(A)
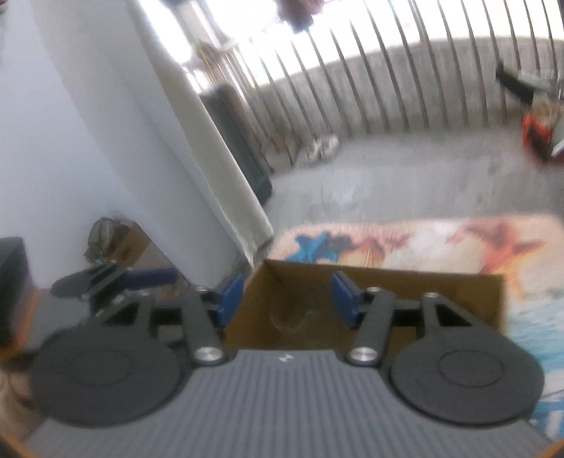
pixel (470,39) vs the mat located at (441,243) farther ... pixel (470,39)
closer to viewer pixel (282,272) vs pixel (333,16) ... pixel (282,272)
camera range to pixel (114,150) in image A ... 34.3 inches
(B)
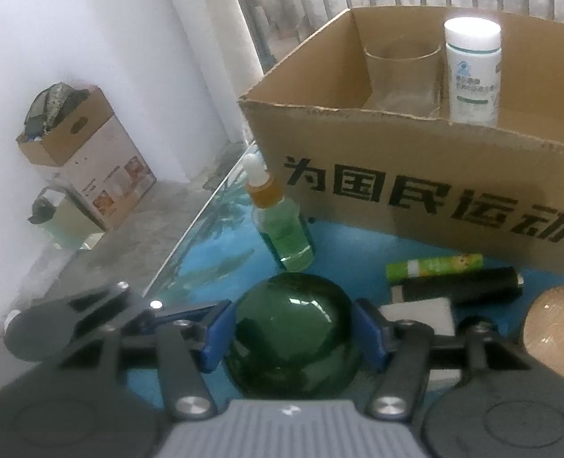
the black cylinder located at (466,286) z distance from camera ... 7.0 inches
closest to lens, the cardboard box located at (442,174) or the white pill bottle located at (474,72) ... the cardboard box
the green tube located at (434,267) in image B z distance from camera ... 7.8 inches
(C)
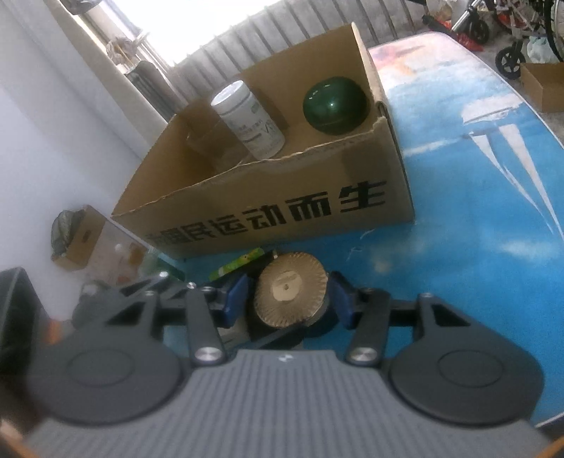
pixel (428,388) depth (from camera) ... 1.6 inches
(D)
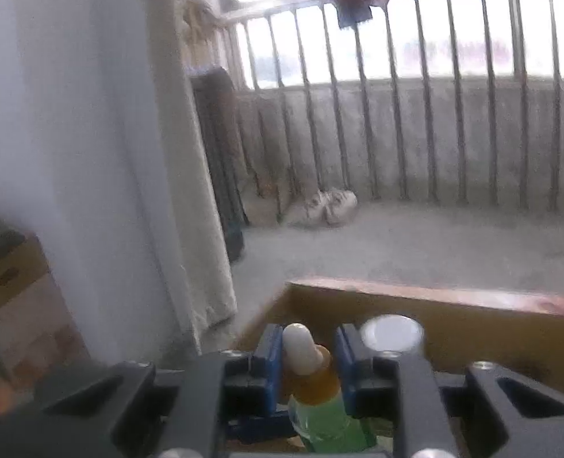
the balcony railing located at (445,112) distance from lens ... 72.6 inches
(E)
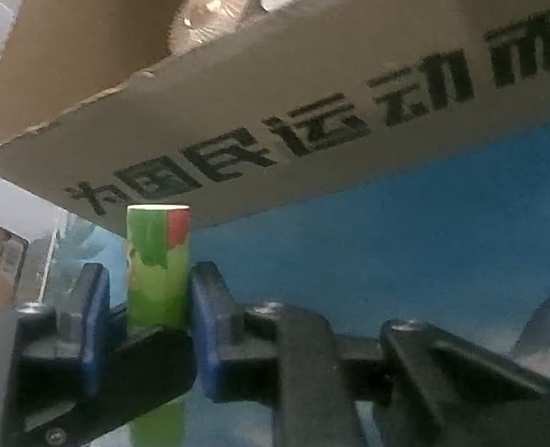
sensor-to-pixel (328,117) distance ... 8.5 inches
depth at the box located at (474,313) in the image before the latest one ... 14.4 inches
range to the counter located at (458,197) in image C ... 7.5 inches
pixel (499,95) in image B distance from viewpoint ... 9.8 inches
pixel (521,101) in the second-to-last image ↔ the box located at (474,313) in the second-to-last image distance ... 65.1 inches
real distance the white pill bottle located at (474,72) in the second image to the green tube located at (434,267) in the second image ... 7.2 inches
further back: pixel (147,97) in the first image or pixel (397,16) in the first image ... pixel (397,16) in the first image
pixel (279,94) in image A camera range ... 79.8 inches
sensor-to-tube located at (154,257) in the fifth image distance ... 5.4 inches
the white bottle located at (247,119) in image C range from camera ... 12.5 inches
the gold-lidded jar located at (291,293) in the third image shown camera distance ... 5.9 inches
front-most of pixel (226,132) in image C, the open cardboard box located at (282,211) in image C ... the open cardboard box located at (282,211) in image C
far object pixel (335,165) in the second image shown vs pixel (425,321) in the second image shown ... pixel (335,165) in the second image shown
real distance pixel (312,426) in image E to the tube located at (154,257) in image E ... 2.9 inches
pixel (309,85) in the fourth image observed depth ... 84.3 inches
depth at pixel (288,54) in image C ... 11.8 inches
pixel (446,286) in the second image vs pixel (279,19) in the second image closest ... pixel (446,286) in the second image
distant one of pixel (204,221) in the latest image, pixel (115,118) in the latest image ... pixel (204,221) in the latest image
